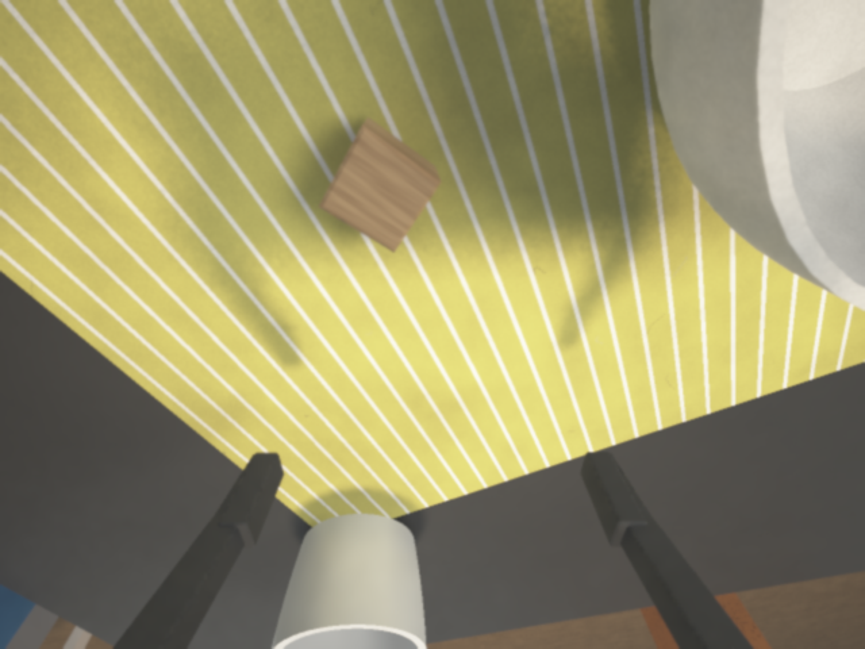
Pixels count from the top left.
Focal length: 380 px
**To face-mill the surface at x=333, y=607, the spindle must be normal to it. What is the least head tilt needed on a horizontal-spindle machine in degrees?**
2

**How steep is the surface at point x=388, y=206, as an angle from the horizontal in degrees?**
0

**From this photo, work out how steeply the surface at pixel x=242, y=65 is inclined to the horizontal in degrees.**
0

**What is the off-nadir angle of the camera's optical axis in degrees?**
33

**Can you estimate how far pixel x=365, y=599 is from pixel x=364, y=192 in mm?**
191

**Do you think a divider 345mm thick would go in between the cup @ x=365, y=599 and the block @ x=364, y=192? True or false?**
False.

